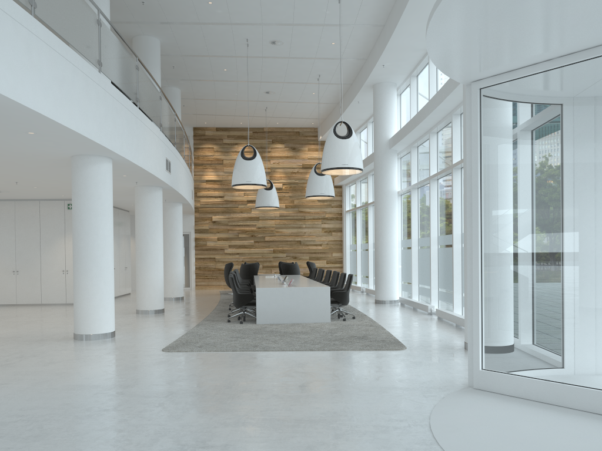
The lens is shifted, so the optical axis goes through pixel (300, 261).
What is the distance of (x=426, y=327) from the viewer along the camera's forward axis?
32.0ft

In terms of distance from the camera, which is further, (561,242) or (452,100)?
(452,100)

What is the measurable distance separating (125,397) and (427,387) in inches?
120

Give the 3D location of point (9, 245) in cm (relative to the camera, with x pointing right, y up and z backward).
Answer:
(-845, 46, -1510)

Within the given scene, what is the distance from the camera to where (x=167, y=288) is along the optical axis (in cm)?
1636

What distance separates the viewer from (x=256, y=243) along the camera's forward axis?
854 inches

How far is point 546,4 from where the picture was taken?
12.0 feet

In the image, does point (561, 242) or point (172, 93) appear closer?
point (561, 242)

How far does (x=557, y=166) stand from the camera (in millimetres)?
4697

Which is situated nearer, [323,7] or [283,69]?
[323,7]

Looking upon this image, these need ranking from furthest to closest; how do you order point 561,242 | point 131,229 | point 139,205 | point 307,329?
point 131,229, point 139,205, point 307,329, point 561,242

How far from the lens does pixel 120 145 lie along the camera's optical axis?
875 centimetres

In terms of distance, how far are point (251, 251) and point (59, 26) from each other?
15.2 metres

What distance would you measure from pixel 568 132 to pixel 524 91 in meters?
0.60

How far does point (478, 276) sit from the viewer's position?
526 centimetres

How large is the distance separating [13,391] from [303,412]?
311 cm

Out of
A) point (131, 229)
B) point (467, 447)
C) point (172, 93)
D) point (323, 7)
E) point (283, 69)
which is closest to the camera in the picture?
point (467, 447)

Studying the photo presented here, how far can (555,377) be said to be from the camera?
474 centimetres

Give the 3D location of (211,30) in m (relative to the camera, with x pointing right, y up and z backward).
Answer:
(-2.11, 5.44, -12.28)

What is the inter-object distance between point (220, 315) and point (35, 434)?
26.3 ft

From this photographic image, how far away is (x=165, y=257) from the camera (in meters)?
16.4

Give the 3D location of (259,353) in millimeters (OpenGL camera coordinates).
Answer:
(-586, -1305, -7366)

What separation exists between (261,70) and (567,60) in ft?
37.9
